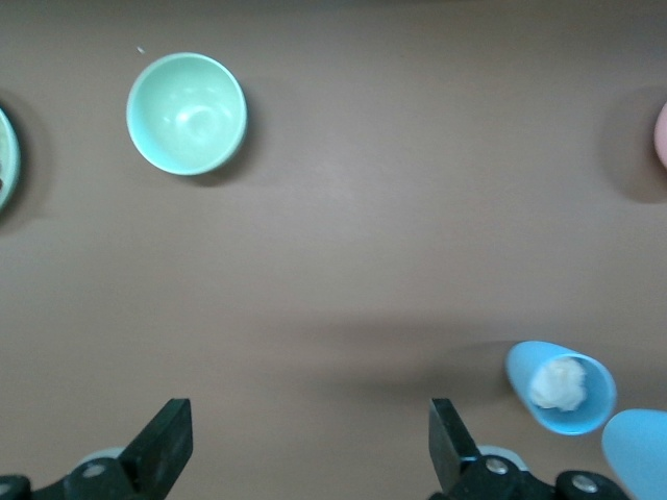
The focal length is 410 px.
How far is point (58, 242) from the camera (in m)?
0.524
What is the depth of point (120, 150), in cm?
51.4
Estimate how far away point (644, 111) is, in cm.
46.6
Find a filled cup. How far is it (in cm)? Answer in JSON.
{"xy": [563, 384], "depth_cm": 42.8}
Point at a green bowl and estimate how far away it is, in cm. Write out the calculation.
Position in the image: (188, 115)
Edge pixels: (126, 114), (247, 114)
Apparent size = 247 - 126 = 121 px
Real size ~ 14.0 cm
Depth = focal length * real size / apparent size = 410 * 14.0 / 121 = 47.4 cm
